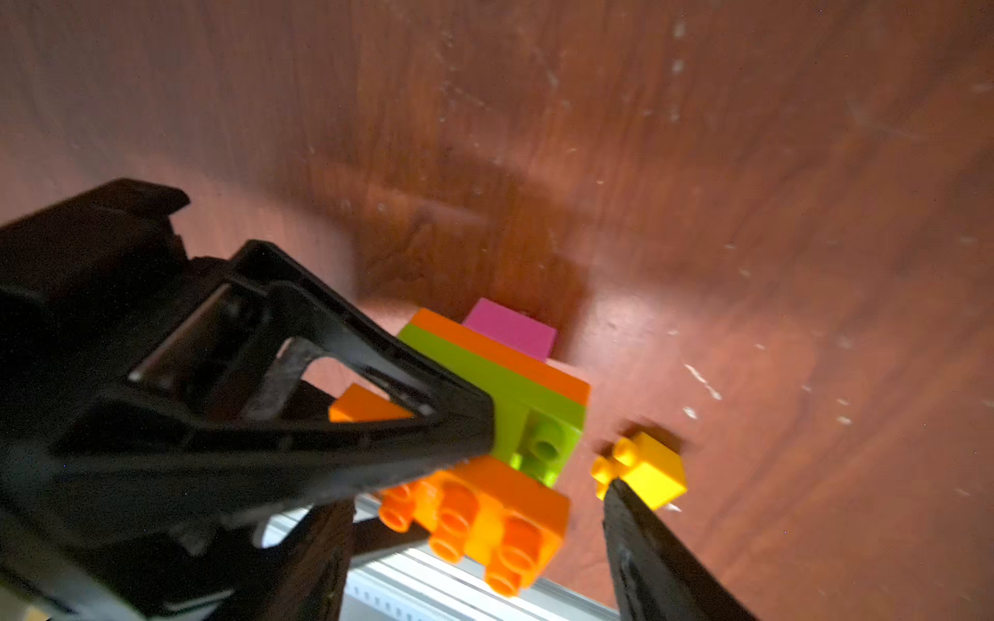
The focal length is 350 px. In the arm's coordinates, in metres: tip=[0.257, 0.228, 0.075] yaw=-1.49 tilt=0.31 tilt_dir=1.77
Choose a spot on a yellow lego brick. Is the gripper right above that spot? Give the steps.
Yellow lego brick: at (643, 462)
Where the gripper would land: (482, 503)
Error right in the image ≈ 0.051 m
Error up in the image ≈ -0.027 m (as if seen from straight overhead; perspective puts the point's pixel above the landing spot)
Image right, in the arm's axes = (cos(yaw), sin(yaw)) = (cos(-1.49), sin(-1.49)) = (0.081, -0.997)
Image up, in the arm's axes = (-sin(yaw), cos(yaw)) = (0.997, 0.081)
Move = error right × image right + error up × image up = 0.051 × (0.081, -0.997) + (-0.027) × (0.997, 0.081) = (-0.023, -0.053) m
New position = tip + move = (0.257, 0.228) + (-0.023, -0.053) = (0.234, 0.175) m
Length of the move = √((-0.023)² + (-0.053)²) = 0.058 m
Lined up (within 0.02 m)? 0.058 ≥ 0.02, so no
